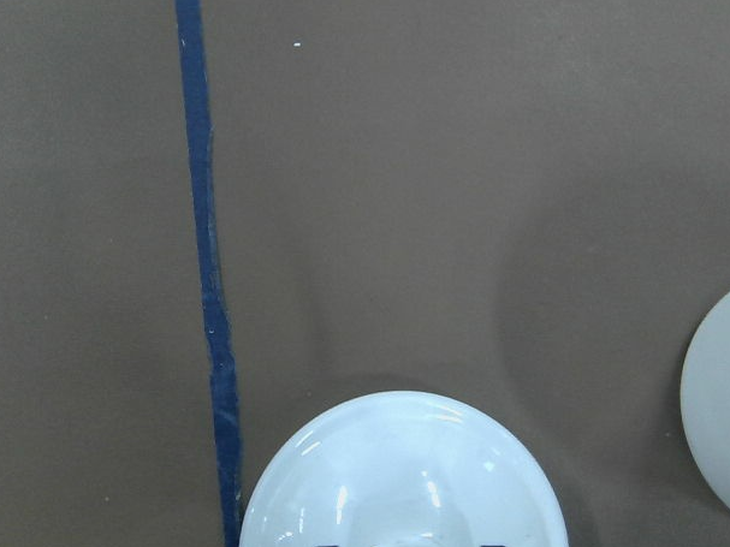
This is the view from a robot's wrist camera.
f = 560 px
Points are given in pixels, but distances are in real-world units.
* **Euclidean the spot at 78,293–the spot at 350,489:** 122 mm
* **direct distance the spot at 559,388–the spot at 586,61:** 125 mm
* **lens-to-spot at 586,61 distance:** 215 mm
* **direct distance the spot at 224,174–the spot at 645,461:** 186 mm
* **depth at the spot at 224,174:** 211 mm
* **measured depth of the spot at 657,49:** 215 mm
